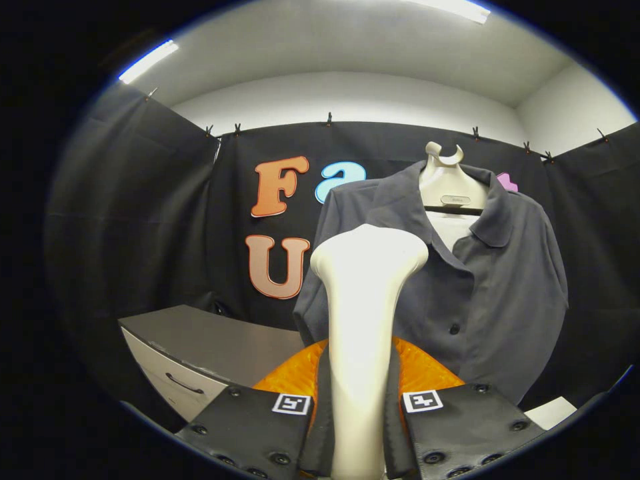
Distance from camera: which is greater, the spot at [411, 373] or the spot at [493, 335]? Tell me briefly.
Probably the spot at [493, 335].
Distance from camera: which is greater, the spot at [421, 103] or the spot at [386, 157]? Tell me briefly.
Probably the spot at [421, 103].
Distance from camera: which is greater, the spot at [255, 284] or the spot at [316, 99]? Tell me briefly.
Probably the spot at [316, 99].
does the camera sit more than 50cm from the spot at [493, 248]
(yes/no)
No
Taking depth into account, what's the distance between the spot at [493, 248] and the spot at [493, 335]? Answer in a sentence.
I'd say 15.7cm.
